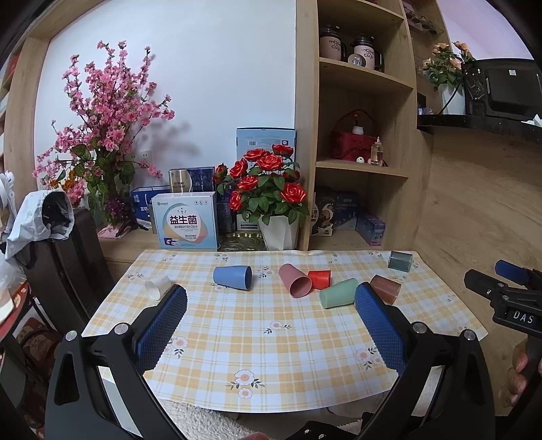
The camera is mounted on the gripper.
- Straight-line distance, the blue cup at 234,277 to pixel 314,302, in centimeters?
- 24.0 centimeters
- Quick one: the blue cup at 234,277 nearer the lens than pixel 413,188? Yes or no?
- Yes
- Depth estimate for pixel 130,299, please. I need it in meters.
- 0.506 meters
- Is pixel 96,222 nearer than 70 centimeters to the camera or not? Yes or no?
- No
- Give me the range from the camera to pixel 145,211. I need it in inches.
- 39.2 inches
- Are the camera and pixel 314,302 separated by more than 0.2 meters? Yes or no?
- Yes
